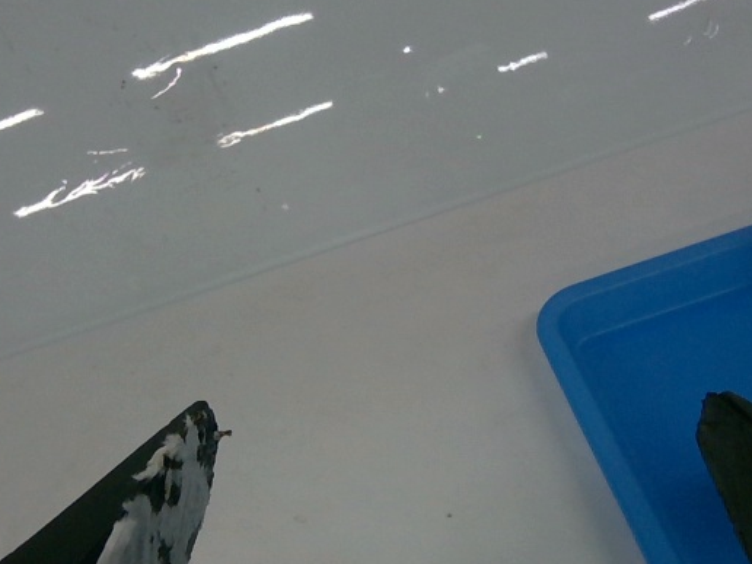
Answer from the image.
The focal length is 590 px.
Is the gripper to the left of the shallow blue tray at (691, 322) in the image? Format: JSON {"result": true}
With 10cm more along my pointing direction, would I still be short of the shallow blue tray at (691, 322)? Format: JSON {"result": true}
